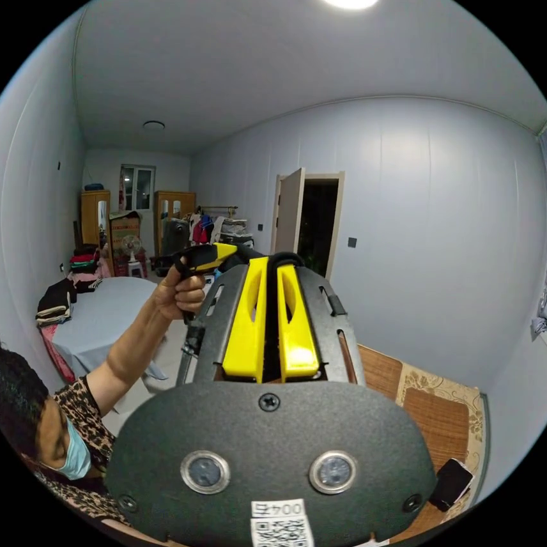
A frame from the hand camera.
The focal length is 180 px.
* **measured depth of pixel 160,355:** 1.86m
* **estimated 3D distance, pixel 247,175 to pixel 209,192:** 1.23m
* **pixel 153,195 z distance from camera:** 3.63m
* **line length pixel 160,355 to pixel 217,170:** 3.56m
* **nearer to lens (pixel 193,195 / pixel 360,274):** pixel 360,274
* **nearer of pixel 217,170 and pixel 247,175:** pixel 247,175
